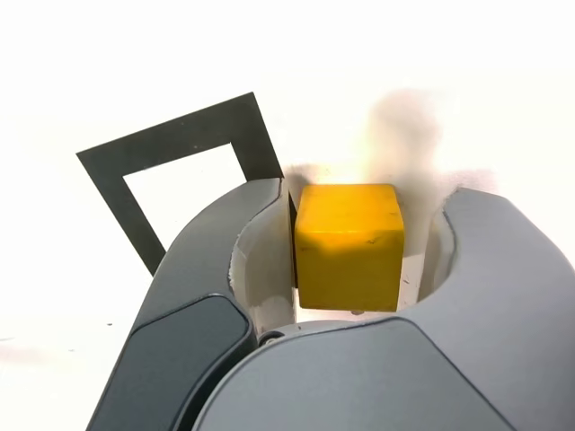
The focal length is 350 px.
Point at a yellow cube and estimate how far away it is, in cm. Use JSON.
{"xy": [348, 224], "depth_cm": 12.5}
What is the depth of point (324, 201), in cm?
14.3
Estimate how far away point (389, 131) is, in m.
0.15
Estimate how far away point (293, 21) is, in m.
0.13
